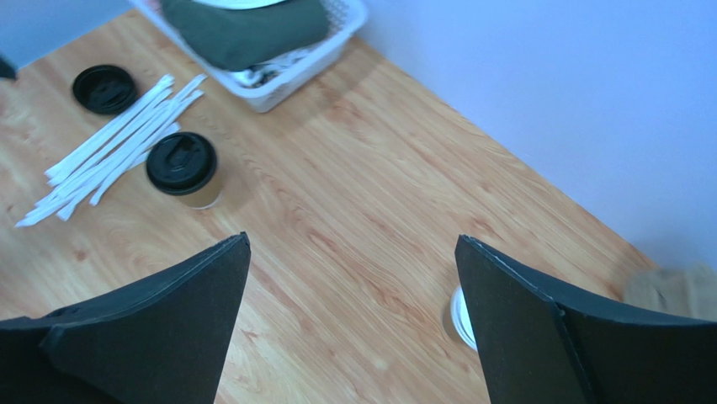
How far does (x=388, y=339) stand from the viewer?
496mm

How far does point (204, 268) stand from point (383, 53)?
2.151ft

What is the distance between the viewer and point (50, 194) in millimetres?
523

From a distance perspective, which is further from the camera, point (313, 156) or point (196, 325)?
point (313, 156)

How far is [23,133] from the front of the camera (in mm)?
562

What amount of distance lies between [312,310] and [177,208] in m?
0.253

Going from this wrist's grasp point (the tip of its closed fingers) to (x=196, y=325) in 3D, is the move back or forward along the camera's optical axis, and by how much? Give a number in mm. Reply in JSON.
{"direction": "back", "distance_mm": 48}

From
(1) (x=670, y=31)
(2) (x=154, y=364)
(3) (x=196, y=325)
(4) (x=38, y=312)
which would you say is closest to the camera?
(2) (x=154, y=364)

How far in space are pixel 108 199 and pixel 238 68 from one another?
274mm

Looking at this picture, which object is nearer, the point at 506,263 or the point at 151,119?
the point at 506,263

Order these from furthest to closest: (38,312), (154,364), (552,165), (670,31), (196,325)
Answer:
(552,165), (38,312), (670,31), (196,325), (154,364)

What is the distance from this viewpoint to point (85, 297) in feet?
1.577

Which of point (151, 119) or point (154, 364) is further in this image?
point (151, 119)

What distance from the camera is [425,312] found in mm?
513

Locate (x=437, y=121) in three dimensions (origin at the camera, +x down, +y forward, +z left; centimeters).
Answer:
(-13.7, 63.8, -14.6)

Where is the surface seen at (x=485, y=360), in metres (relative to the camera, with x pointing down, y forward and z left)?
(0.053, 0.119, -0.043)

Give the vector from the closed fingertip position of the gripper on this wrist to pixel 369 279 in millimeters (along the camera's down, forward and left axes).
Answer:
(97, 375, -23)

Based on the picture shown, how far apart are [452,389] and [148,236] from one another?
1.550ft

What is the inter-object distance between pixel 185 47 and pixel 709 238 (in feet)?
2.529

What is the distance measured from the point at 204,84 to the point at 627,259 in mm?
755

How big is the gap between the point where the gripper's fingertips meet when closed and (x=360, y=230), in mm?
403

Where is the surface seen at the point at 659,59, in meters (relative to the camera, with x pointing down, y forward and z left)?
(-0.149, 0.383, -0.325)

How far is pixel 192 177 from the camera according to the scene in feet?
1.470

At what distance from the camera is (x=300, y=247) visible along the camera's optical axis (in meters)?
0.533

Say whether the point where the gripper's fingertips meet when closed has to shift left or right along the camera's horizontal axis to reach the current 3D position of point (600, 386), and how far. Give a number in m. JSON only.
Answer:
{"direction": "right", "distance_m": 0.045}

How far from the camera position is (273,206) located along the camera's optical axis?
55.3 centimetres

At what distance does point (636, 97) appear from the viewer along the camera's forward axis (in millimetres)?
424
